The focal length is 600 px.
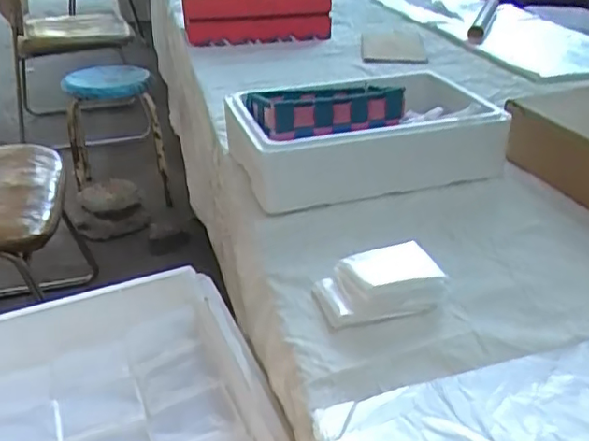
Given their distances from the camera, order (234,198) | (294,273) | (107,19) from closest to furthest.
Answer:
(294,273) < (234,198) < (107,19)

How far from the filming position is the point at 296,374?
1.598 feet

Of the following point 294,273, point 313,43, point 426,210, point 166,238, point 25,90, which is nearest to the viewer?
point 294,273

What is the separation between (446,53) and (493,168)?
20.74 inches

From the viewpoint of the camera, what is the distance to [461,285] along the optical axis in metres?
0.577

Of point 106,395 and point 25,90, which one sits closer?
point 106,395

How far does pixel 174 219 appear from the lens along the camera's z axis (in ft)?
5.449

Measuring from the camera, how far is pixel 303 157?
0.677 m

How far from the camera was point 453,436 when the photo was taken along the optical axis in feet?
1.395

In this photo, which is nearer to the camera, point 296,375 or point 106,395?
point 296,375

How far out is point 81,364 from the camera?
661mm

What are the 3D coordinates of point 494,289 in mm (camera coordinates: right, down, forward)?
(189, 65, 569)

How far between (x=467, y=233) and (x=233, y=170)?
34.8 centimetres

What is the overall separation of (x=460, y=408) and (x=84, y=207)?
55.45 inches

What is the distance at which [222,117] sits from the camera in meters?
0.894

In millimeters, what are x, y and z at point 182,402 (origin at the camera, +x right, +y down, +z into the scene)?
(-114, 186, 613)

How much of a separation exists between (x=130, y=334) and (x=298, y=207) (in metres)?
0.247

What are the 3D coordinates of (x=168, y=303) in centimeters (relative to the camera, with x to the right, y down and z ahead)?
(-15.1, 9.9, 72.1)

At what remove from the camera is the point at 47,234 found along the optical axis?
1078 millimetres

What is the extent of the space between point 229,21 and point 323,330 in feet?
2.965

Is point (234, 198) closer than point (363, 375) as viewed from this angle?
No

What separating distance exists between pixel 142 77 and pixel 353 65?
0.797 m

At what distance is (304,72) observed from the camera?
1177mm
